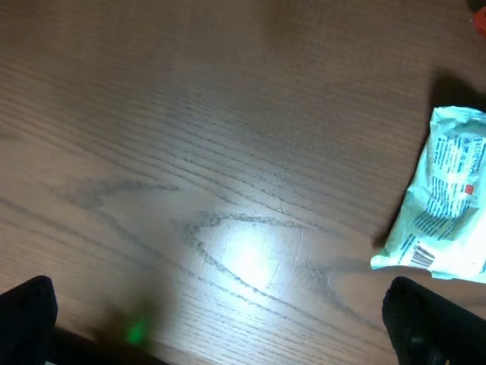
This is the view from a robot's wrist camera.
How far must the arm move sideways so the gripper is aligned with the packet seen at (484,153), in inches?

right by 6.0 in

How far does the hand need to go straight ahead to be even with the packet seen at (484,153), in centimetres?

~10.9 cm

